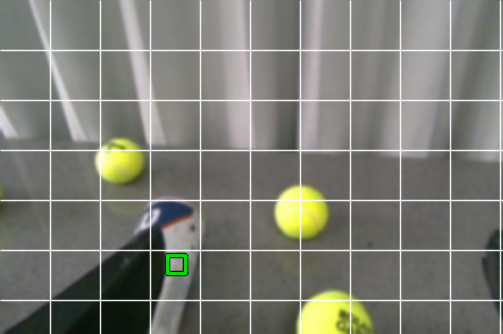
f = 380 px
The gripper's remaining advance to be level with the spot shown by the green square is 0.199 metres.
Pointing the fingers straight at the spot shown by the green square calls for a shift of 0.120 metres left and 0.219 metres down.
